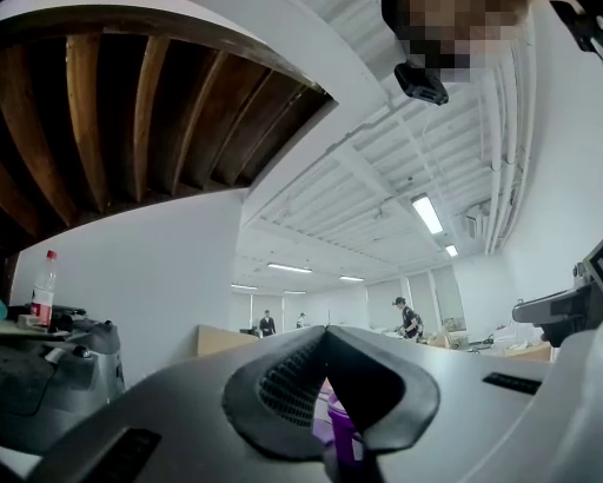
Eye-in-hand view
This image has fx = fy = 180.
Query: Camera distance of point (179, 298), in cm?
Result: 118.1 cm
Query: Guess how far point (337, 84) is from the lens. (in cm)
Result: 76.5 cm
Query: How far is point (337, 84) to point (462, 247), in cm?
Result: 468.3 cm
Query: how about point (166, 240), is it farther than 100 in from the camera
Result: No
